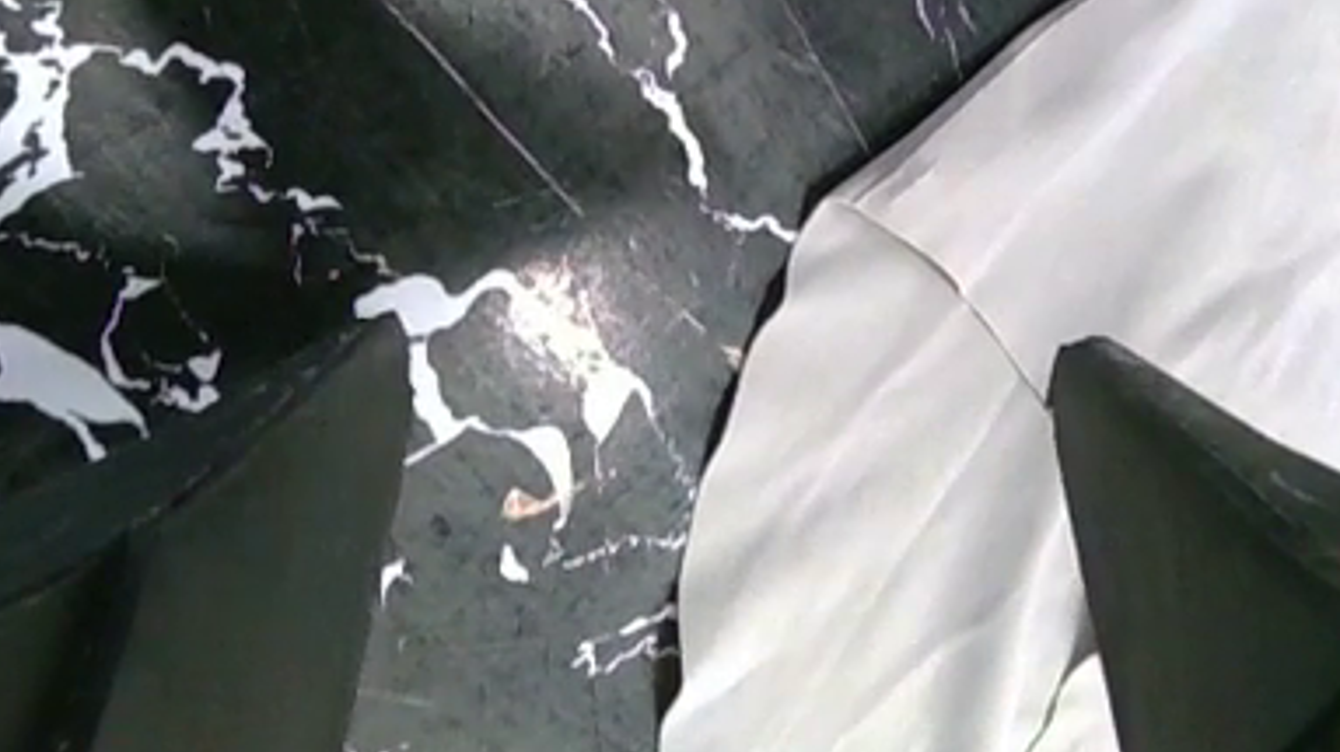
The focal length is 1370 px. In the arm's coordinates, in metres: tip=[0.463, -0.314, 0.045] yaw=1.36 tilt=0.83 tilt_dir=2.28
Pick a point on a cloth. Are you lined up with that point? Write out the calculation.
Cloth: pixel (1212, 173)
Spot straight below the gripper: (616, 285)
Error right in the image ~ 0.112 m
Error up in the image ~ 0.002 m
Image right, in the arm's axes = (cos(yaw), sin(yaw)) = (cos(1.36), sin(1.36)) = (0.209, 0.978)
Image up, in the arm's axes = (-sin(yaw), cos(yaw)) = (-0.978, 0.209)
Move = error right * image right + error up * image up = 0.112 * (0.209, 0.978) + 0.002 * (-0.978, 0.209) = (0.021, 0.110) m
Goal = tip + move = (0.463, -0.314) + (0.021, 0.110) = (0.484, -0.204) m
Length of the move = sqrt(0.021**2 + 0.110**2) = 0.112 m
Lined up (within 0.02 m)? 0.112 >= 0.02, so no
